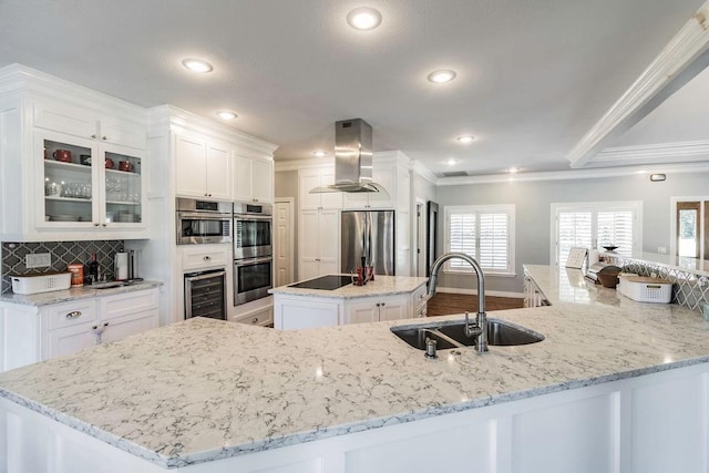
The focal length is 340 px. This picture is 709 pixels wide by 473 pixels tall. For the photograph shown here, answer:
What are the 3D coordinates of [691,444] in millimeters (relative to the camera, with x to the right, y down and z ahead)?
(1326, 819, 1350)

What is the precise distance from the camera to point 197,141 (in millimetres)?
3301

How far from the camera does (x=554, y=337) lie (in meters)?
1.55

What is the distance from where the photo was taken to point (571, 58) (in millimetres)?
2150

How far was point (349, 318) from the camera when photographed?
8.89 ft

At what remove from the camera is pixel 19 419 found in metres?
1.04

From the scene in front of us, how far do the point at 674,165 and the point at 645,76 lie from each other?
15.0 feet

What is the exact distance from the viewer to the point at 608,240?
611 cm

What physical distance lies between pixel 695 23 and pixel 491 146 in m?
2.72

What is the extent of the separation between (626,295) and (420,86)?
7.10ft

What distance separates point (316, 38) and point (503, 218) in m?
5.88

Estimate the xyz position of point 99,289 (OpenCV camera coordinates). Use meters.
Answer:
(-1.95, 0.41, 2.63)

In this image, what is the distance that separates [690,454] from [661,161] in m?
5.45

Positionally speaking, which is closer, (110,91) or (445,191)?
(110,91)

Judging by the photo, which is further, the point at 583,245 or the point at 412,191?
the point at 583,245

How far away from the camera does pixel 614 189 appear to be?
6082mm

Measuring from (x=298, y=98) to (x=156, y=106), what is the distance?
4.28ft

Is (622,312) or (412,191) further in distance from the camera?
(412,191)

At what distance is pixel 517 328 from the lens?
68.4 inches

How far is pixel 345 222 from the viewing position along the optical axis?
4.85m

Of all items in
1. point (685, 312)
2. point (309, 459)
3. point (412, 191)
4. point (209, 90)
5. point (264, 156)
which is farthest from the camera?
point (412, 191)

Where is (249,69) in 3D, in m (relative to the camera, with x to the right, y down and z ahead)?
(-0.70, -1.12, 2.31)

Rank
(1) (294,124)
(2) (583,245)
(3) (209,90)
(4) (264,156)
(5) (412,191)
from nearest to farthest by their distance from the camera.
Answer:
(3) (209,90) < (1) (294,124) < (4) (264,156) < (5) (412,191) < (2) (583,245)
